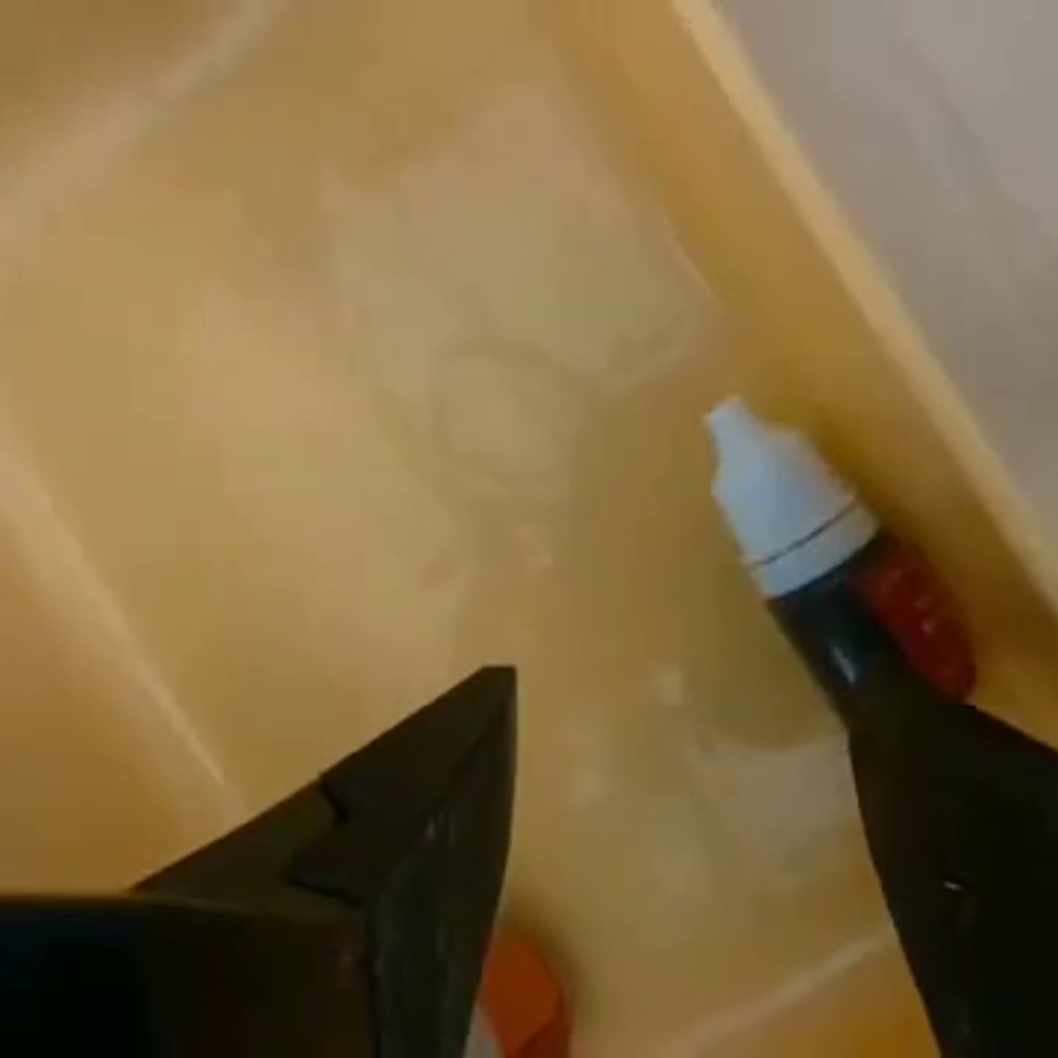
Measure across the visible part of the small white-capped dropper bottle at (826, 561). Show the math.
Physical size ≈ 1.7 cm
Edge pixels: (768, 602), (877, 527)
Size in pixels = √((877 − 768)² + (602 − 527)²) = 132 px
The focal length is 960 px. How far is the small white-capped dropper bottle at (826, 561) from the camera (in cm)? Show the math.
Depth = focal length × physical size / size in pixels = 960 × 1.7 / 132 = 12.4 cm
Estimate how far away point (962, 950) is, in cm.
8.0
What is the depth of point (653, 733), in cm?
13.9
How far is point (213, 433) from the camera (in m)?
0.146
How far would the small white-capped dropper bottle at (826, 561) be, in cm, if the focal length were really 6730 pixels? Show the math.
Depth = focal length × physical size / size in pixels = 6730 × 1.7 / 132 = 86.7 cm
